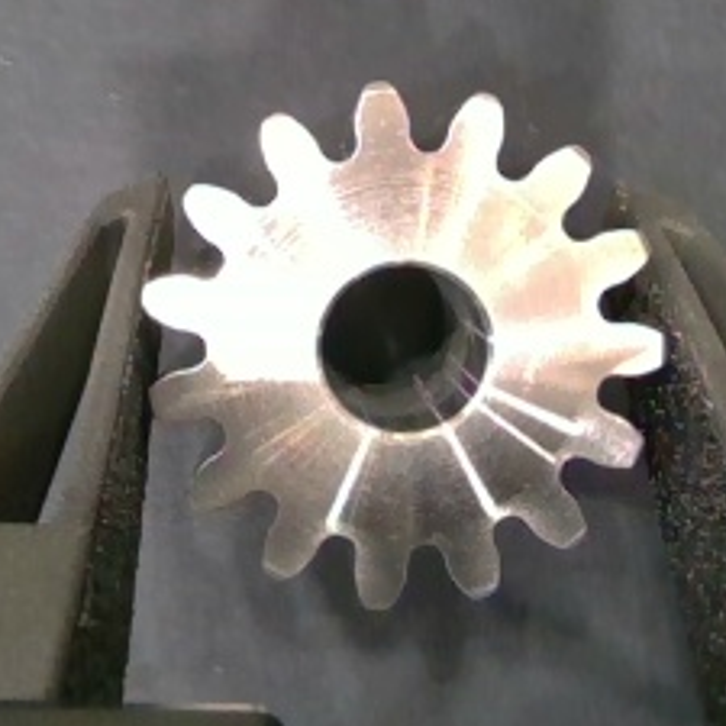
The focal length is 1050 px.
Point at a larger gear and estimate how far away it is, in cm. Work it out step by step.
Position in the image: (430, 414)
Endpoints: (371, 85), (428, 543)
Size in pixels = sqrt((428 - 371)^2 + (543 - 85)^2) = 462 px
True size: about 4.3 cm
Distance from the camera = focal length * true size / size in pixels = 1050 * 4.3 / 462 = 9.8 cm
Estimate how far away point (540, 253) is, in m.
0.097
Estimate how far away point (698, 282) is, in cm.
10.5
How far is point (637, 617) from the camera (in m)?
0.142
